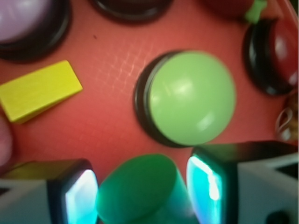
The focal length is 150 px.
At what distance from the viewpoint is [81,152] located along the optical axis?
0.141 meters

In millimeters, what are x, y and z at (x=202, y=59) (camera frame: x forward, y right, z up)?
(113, 45, 41)

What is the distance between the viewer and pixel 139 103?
12.7 centimetres

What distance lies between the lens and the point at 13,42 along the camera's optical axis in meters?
0.101

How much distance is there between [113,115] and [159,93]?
2.14 inches

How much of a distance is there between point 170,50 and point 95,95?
0.271ft

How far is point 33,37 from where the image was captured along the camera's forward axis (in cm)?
10.7

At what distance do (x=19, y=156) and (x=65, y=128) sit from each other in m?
0.049

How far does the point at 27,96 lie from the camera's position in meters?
0.116

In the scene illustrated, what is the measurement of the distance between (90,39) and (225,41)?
0.133 m

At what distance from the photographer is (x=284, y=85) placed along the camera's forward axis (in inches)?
5.62

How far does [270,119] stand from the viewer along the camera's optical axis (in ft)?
0.550

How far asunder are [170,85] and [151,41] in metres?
0.058

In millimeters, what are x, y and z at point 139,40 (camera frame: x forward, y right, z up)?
(140, -2, 68)

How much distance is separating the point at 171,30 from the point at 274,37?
9.5 cm

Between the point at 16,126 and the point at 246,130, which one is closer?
the point at 16,126

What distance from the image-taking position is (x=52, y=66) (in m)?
0.125

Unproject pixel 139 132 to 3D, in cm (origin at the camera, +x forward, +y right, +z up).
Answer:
(14.9, -0.2, -1.7)

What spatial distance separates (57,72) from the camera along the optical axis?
12.7 cm

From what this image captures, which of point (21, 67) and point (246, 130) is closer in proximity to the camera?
point (21, 67)
